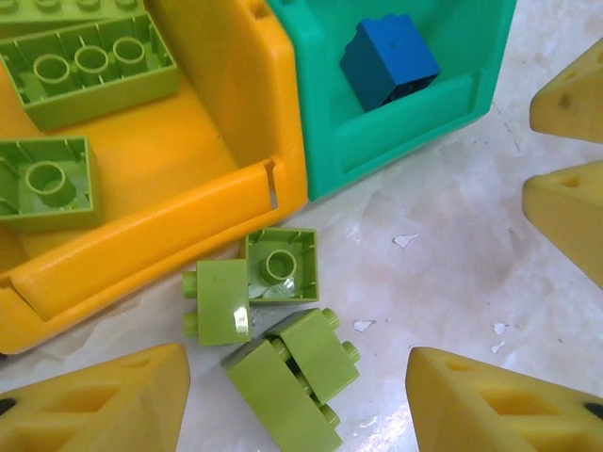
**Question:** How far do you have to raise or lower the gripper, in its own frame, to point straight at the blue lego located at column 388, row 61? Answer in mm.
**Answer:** Up: 66 mm.

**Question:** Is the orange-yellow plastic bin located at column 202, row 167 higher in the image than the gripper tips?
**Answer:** Yes.

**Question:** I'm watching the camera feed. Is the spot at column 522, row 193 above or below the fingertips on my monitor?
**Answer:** Above.

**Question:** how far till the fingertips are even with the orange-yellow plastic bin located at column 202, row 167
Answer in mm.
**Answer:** About 105 mm.

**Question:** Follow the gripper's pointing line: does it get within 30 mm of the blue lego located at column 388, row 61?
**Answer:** No.

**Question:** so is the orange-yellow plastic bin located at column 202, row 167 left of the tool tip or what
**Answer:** Yes.

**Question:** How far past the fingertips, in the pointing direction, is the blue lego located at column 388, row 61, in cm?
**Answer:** About 13.6 cm.

